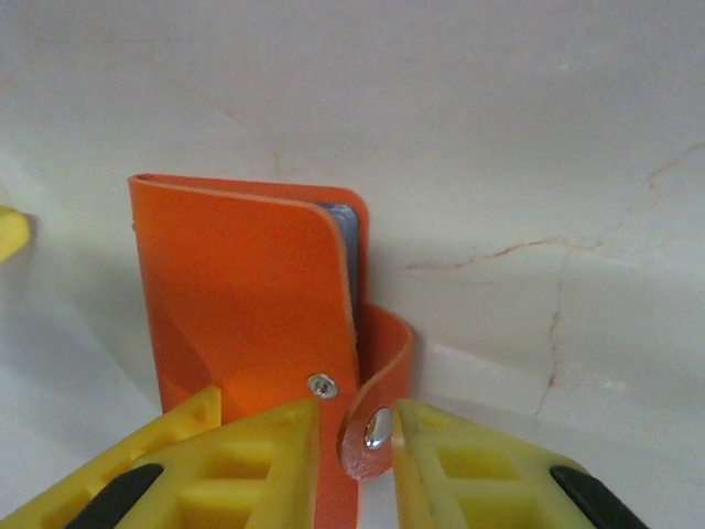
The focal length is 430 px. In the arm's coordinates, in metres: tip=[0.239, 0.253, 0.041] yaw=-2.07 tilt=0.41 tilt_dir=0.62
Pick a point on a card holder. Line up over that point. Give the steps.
Card holder: pixel (248, 297)
Where the gripper would land: (356, 419)
Gap right in the picture ~ -0.033 m
Gap up in the picture ~ 0.019 m
Picture right, in the arm's axes = (cos(yaw), sin(yaw)) = (cos(-2.07), sin(-2.07)) = (-0.479, -0.878)
Picture up, in the arm's axes = (-sin(yaw), cos(yaw)) = (0.878, -0.479)
Move = gap right * picture right + gap up * picture up = -0.033 * (-0.479, -0.878) + 0.019 * (0.878, -0.479) = (0.032, 0.020) m
Target = tip + move = (0.239, 0.253) + (0.032, 0.020) = (0.271, 0.273) m
Distance to move = sqrt(0.032**2 + 0.020**2) = 0.038 m
Lined up already (within 0.02 m)? 0.038 >= 0.02, so no
